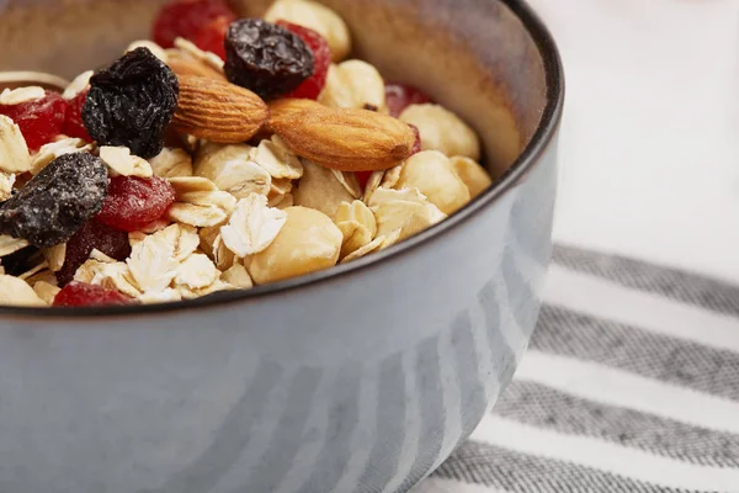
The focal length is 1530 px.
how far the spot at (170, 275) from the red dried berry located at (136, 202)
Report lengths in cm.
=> Roughly 1.4 centimeters.
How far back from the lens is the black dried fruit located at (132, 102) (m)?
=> Roughly 0.233 meters.
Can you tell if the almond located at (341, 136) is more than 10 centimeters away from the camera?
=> Yes.
